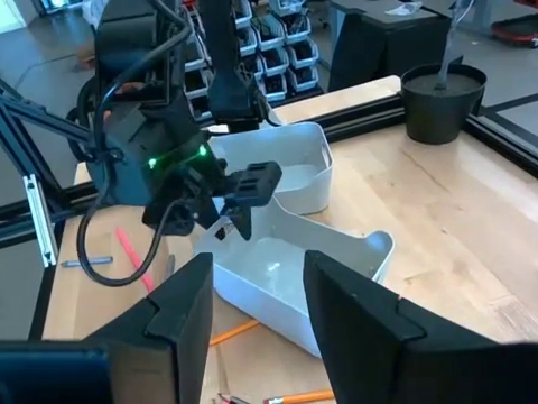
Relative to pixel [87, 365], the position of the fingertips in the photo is higher.
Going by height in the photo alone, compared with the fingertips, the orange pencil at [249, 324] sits lower.
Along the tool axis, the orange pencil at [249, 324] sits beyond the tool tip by 25.8 cm.
